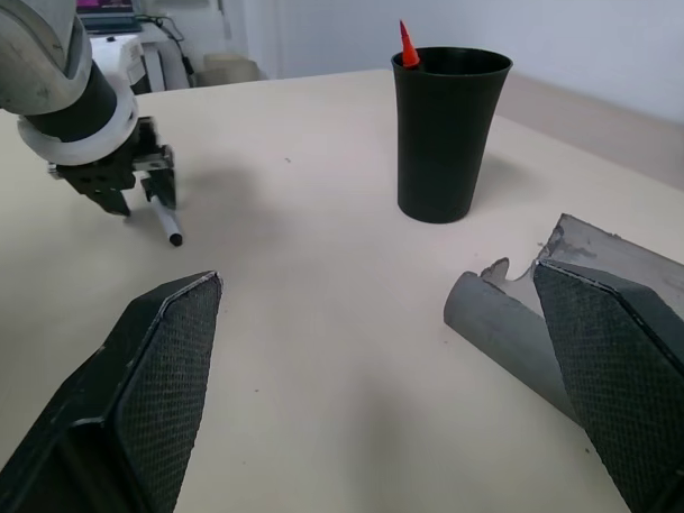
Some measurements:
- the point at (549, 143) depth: 488 millimetres.
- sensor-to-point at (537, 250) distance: 316 millimetres.
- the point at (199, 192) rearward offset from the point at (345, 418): 183 millimetres.
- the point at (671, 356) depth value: 62 millimetres.
